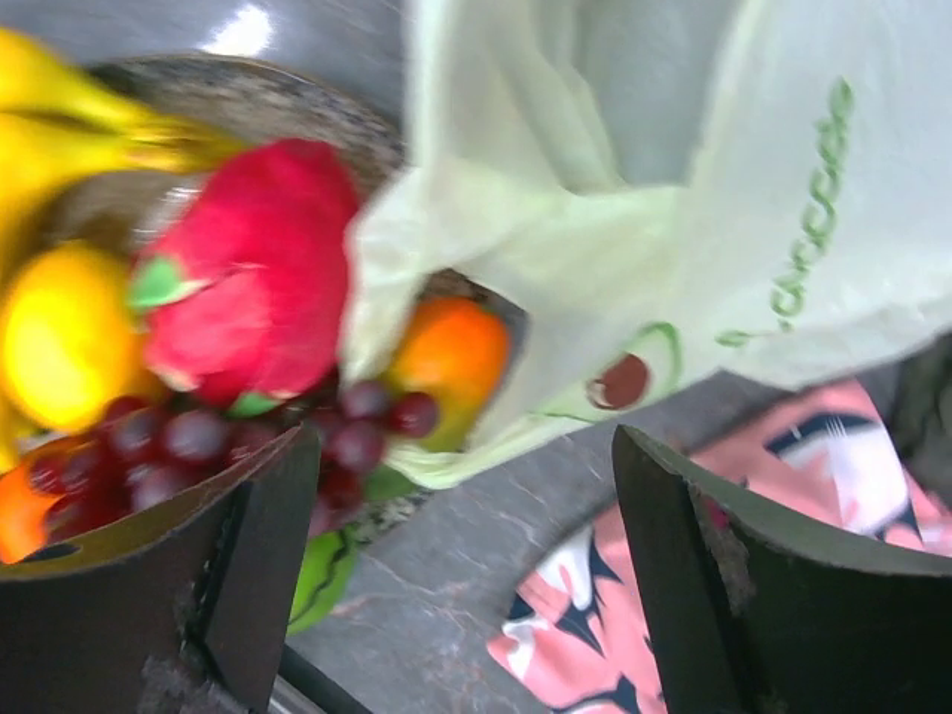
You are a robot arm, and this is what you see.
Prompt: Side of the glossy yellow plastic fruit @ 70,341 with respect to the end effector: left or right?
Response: Left for the glossy yellow plastic fruit @ 70,341.

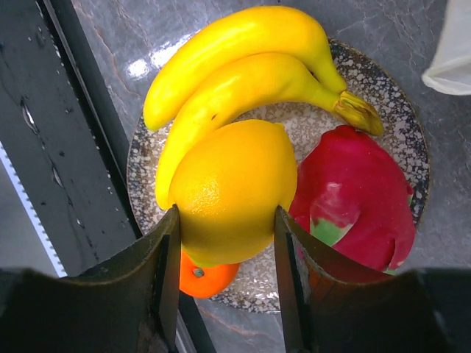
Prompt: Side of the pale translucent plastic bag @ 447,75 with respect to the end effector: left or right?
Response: Right for the pale translucent plastic bag @ 447,75.

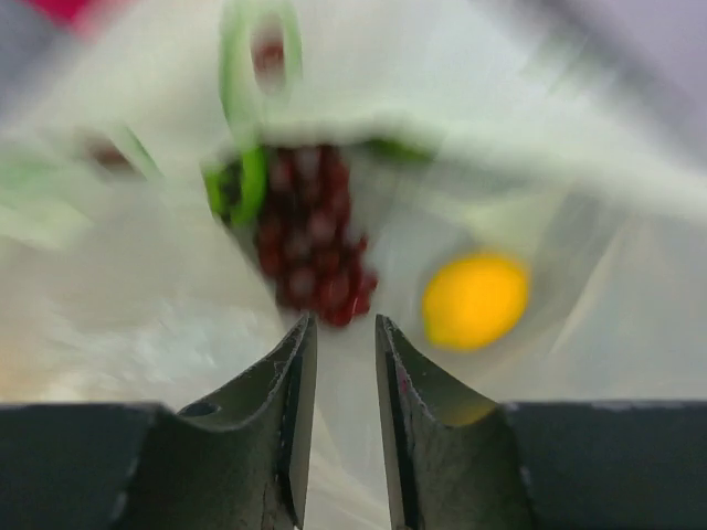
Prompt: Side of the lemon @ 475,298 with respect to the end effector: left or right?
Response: Right for the lemon @ 475,298.

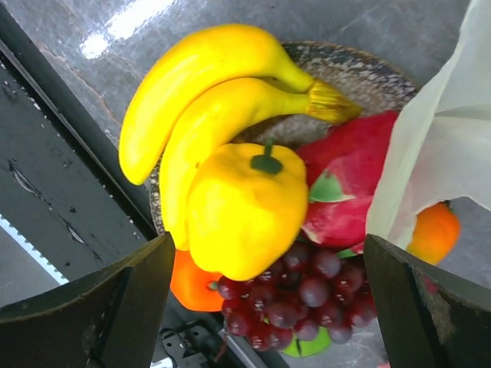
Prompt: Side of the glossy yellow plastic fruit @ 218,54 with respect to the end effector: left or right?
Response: Left for the glossy yellow plastic fruit @ 218,54.

